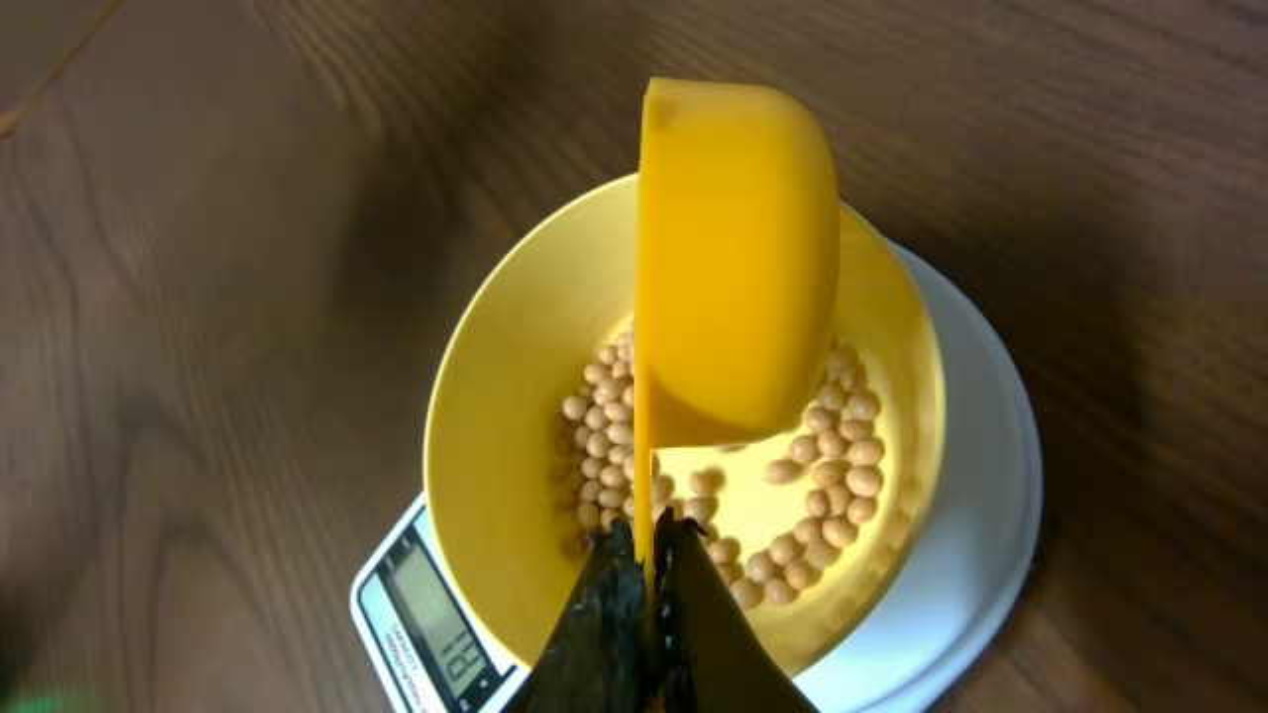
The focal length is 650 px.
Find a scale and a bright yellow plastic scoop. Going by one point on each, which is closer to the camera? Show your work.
Scale: at (446, 670), depth ≈ 21.1 cm
Bright yellow plastic scoop: at (738, 179), depth ≈ 9.4 cm
Comparison: 9.4 < 21.1
Closer to the camera: bright yellow plastic scoop
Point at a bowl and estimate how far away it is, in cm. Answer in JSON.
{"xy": [551, 305], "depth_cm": 18.0}
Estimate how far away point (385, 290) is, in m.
0.32
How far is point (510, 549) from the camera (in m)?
0.16
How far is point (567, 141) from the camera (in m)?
0.30
